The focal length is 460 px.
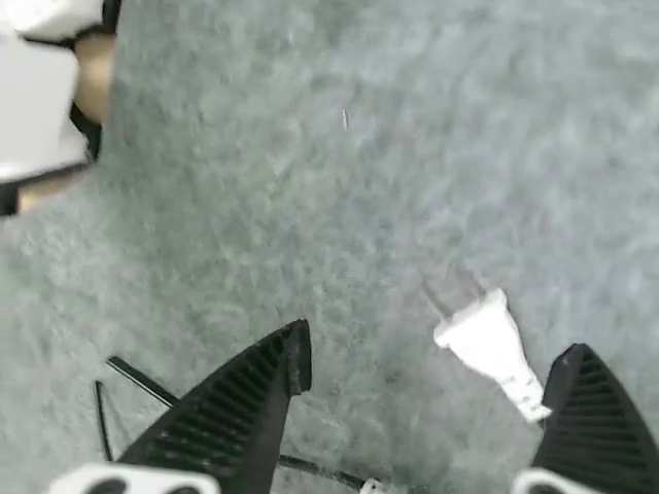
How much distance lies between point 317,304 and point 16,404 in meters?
0.192

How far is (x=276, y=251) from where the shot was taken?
17.2 cm

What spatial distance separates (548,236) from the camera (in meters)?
0.140

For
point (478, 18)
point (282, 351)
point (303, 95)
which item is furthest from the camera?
point (303, 95)

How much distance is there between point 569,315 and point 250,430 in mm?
105

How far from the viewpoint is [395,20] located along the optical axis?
13.9 centimetres

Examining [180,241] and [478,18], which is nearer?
[478,18]

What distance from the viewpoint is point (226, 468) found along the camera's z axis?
80 mm

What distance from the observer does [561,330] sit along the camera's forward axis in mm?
146

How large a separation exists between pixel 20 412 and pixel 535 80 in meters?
0.289

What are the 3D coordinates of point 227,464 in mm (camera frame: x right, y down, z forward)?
(-19, 38, 80)

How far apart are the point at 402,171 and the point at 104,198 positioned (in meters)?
0.125

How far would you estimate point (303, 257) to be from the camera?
0.555ft

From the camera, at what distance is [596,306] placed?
14.1 cm

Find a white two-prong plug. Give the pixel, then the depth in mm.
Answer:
(484,340), 153 mm

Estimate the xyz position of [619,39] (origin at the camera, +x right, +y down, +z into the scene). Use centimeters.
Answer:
(7.4, -5.5, 12.3)

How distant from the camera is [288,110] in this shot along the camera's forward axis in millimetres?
157

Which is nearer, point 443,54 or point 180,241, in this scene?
point 443,54
